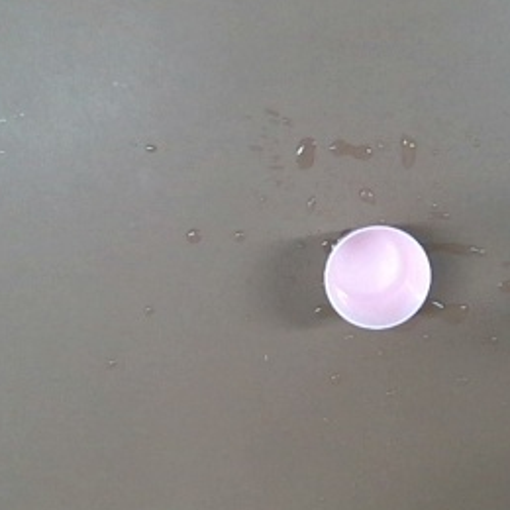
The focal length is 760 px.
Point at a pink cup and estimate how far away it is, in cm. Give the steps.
Position in the image: (379, 277)
Opposite edges: (324, 278), (432, 278)
Apparent span = 432 - 324 = 108 px
Real span ≈ 8.0 cm
Depth = focal length · real span / apparent span = 760 · 8.0 / 108 = 56.3 cm
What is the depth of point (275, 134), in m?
0.620
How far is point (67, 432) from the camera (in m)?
0.668
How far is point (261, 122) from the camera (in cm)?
61.9
